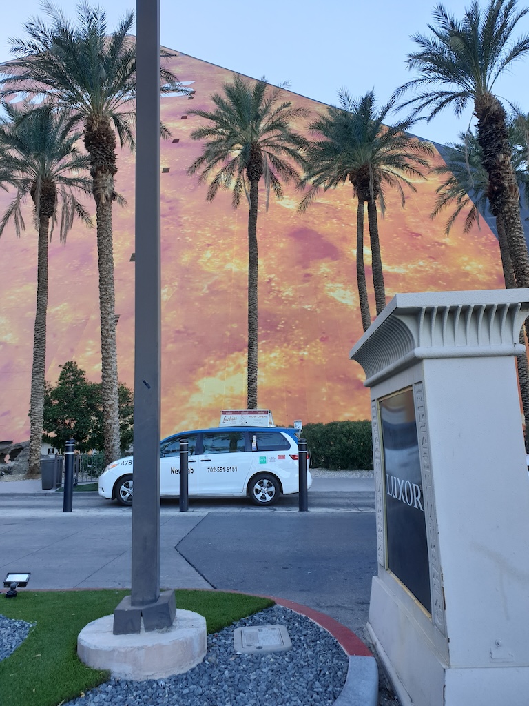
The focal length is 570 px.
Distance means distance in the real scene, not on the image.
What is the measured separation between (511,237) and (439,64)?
518cm

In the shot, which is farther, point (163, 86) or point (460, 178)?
point (460, 178)

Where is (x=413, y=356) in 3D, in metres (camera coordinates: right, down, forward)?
(0.79, 0.02, 3.04)

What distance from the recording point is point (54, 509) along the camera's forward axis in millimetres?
12023

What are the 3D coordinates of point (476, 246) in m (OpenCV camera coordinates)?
(11.36, -5.71, 30.73)

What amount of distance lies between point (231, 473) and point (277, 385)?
12.6 m

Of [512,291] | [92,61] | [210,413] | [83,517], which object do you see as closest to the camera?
[512,291]

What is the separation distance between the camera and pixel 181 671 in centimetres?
340

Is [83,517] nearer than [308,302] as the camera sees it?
Yes

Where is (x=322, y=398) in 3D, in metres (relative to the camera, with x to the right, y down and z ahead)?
(2.37, 1.84, 23.36)

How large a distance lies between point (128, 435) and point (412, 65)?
14277mm

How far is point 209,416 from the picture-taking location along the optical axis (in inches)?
905

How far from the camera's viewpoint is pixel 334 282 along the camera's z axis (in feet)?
91.1

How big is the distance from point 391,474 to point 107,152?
1538 cm

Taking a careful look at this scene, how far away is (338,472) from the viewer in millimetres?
17016

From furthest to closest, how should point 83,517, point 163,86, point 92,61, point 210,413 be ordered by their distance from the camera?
1. point 210,413
2. point 163,86
3. point 92,61
4. point 83,517

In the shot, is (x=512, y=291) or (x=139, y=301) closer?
(x=512, y=291)

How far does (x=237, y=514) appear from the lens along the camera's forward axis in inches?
410

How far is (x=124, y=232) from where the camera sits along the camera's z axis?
3197 cm

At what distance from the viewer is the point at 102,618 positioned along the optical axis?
12.8 ft

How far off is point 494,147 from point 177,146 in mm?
26125

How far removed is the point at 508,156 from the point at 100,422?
1468cm

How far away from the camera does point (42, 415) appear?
1817 cm
